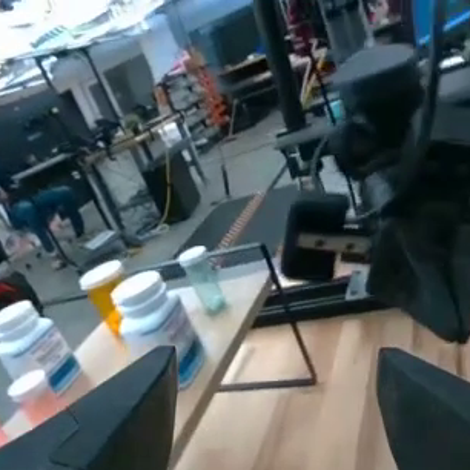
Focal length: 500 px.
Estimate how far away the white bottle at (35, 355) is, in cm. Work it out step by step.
Actual size ≈ 8.9 cm
Endpoints: (4, 309), (62, 393)
Apparent size = √((62 - 4)² + (393 - 309)²) = 102 px
Depth = focal length × actual size / apparent size = 500 × 8.9 / 102 = 43.6 cm
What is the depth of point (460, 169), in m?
0.30
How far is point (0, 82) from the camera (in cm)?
475.5
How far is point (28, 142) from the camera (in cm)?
395.4
